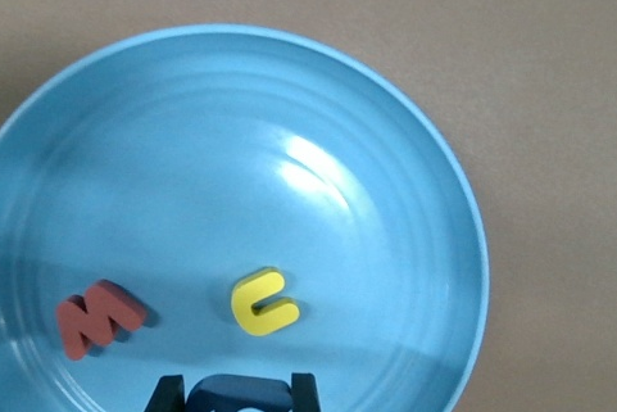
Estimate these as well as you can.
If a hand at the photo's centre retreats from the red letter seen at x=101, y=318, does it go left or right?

Right.

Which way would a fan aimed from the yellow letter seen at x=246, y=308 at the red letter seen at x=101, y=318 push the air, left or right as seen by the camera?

Left.

